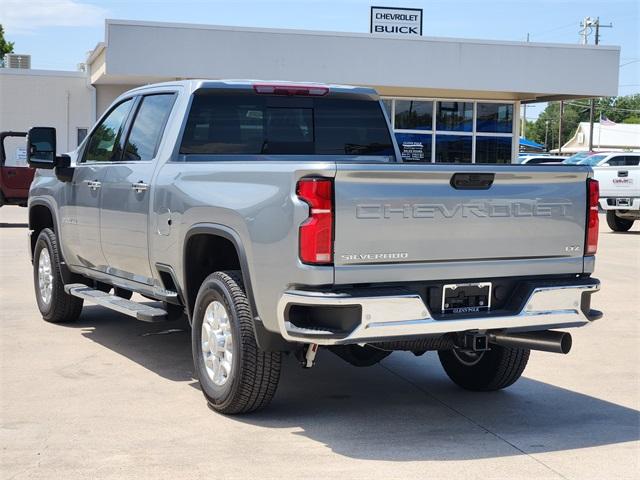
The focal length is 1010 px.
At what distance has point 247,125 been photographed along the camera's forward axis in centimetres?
741

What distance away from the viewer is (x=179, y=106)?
7.20 m

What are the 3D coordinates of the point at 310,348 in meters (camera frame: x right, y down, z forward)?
(-0.05, 0.61, 5.68)

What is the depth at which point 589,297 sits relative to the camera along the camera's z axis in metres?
6.09

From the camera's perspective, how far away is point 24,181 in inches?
861

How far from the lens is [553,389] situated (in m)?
7.06

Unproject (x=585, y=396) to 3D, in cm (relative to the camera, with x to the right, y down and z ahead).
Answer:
(182, 107, 688)

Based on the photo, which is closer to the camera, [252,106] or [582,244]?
[582,244]

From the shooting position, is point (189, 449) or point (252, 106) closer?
point (189, 449)

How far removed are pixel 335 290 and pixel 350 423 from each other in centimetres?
113

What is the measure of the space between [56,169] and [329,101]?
8.48 feet

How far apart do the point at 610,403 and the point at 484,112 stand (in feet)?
84.5

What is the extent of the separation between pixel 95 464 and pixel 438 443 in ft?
6.15

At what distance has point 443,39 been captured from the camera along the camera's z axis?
28.5 m

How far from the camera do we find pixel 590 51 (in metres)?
29.9

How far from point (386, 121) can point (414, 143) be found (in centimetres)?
2335

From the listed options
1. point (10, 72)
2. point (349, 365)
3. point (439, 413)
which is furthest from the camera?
point (10, 72)

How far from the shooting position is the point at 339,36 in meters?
27.8

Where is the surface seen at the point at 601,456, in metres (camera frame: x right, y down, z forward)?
(1.53, 1.18, 5.47)

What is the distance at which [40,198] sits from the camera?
30.7 ft

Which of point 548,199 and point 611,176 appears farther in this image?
point 611,176

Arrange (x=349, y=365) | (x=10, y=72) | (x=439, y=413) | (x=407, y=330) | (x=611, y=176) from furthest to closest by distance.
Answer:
(x=10, y=72), (x=611, y=176), (x=349, y=365), (x=439, y=413), (x=407, y=330)

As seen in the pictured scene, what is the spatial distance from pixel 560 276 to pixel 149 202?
9.35ft
